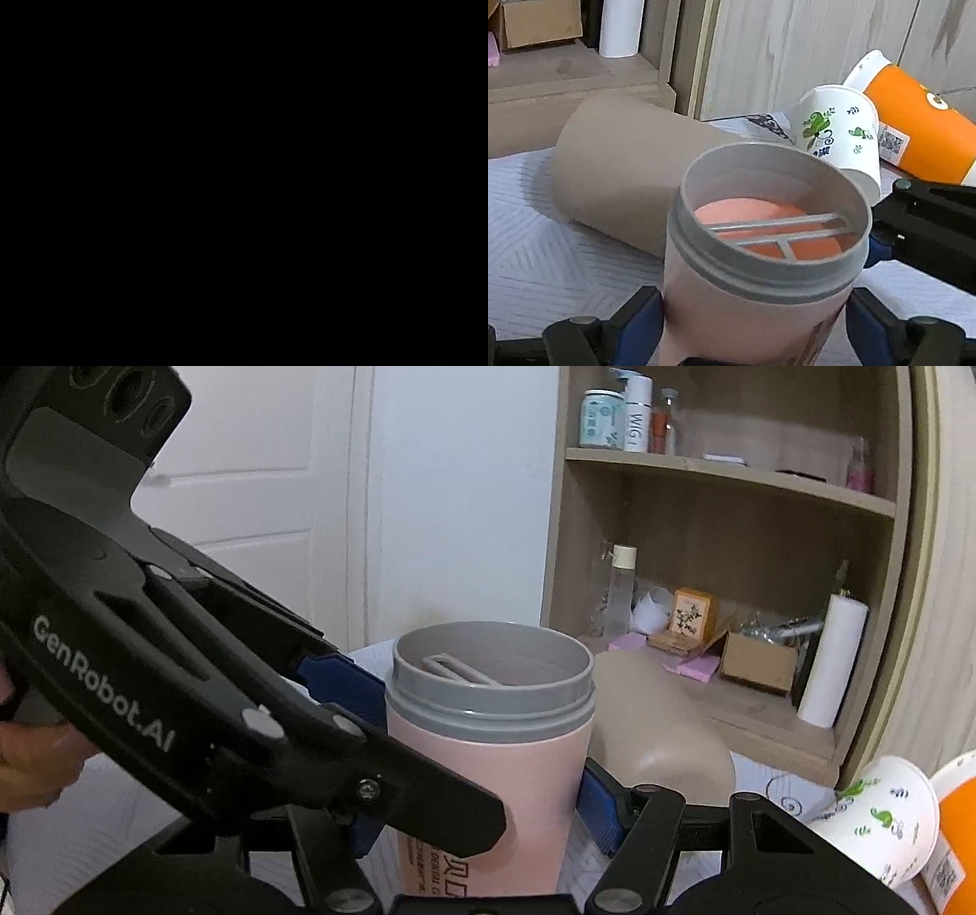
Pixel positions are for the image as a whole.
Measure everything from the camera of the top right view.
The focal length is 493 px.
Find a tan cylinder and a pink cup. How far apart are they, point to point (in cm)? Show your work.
Tan cylinder: pixel (627, 164), depth: about 23.1 cm
Pink cup: pixel (745, 322), depth: about 12.7 cm
Difference across the image: about 7.4 cm
Depth difference = 23.1 - 12.7 = 10.4 cm
Total distance = sqrt(difference across the image^2 + depth difference^2) = sqrt(7.4^2 + 10.4^2) = 12.8 cm
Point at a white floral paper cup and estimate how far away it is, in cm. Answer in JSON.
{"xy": [838, 138], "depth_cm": 31.3}
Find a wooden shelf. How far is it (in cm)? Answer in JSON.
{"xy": [548, 68], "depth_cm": 60.4}
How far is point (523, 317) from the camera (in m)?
0.214
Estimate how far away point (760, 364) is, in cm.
13.6
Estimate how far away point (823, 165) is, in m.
0.150
